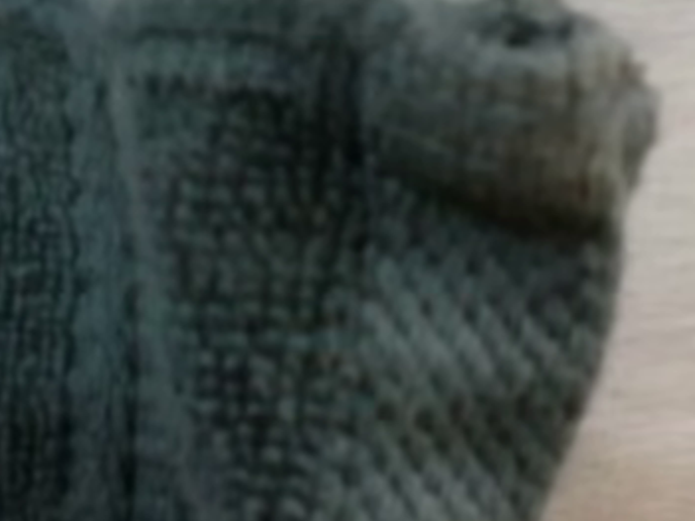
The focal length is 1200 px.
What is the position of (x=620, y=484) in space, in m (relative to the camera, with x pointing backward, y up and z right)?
(-0.182, -0.033, 0.040)

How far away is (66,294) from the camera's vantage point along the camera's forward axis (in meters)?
0.140

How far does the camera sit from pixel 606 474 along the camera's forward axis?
7.16 inches

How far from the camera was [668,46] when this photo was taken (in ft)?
0.558

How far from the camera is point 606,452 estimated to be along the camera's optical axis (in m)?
0.181

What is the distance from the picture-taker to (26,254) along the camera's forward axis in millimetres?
140

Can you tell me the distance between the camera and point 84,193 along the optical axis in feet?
0.456

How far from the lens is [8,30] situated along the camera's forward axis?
0.460 feet

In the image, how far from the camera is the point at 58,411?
0.142m

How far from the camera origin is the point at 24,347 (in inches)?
5.54

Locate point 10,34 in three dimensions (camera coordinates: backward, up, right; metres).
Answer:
(-0.140, 0.027, -0.040)
